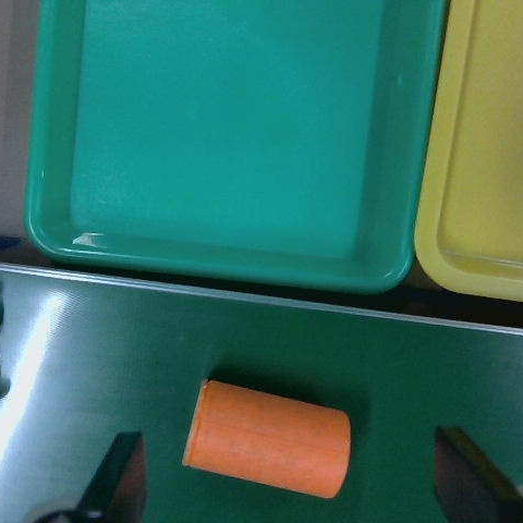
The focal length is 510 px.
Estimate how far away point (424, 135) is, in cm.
32.1
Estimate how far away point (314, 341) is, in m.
0.290
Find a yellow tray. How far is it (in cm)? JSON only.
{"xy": [506, 222], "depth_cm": 35.0}
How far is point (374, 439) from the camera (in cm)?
29.4
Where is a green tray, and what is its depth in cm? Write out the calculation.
Location: (235, 141)
Edges: (33, 119), (424, 148)
Size in pixels = √((424 - 33)² + (148 - 119)²) = 392 px
True size ≈ 24.7 cm
Distance = focal length × true size / size in pixels = 510 × 24.7 / 392 = 32.1 cm
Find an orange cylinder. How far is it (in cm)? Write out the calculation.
Location: (250, 435)
Edges: (193, 421), (348, 458)
Size in pixels = √((348 - 193)² + (458 - 421)²) = 159 px
True size ≈ 8.2 cm
Distance = focal length × true size / size in pixels = 510 × 8.2 / 159 = 26.3 cm
